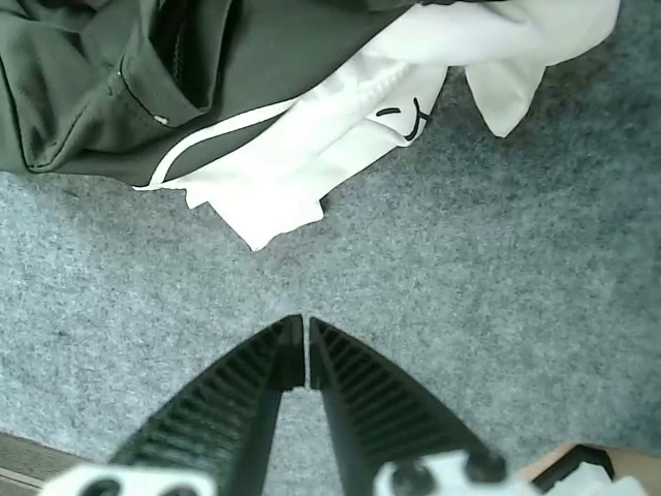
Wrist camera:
depth from camera for the spot at pixel x=591, y=373
Report lengths in centimeters. Answer in JSON.
=> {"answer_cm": 21.5}
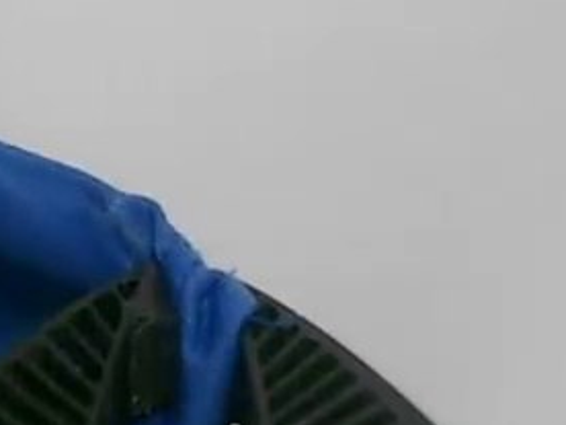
depth from camera for the spot at pixel x=218, y=85
Report lengths in centimeters. Answer in JSON.
=> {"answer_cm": 46.3}
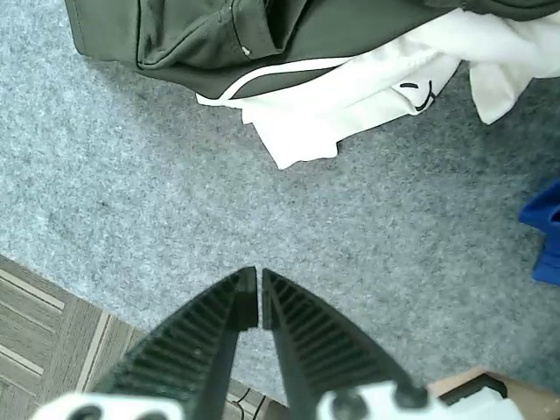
depth from camera for the spot at pixel x=296, y=266
Report lengths in centimeters. Answer in JSON.
=> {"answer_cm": 26.3}
